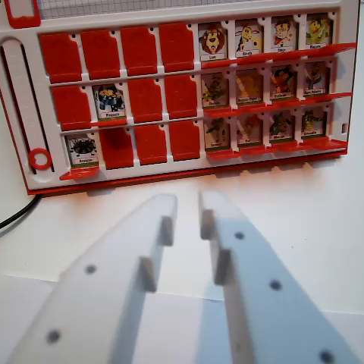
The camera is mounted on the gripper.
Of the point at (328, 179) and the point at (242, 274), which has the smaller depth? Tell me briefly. The point at (242, 274), I think.
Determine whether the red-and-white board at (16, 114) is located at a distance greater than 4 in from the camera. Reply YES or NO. YES
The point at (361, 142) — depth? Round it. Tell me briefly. 11 in.
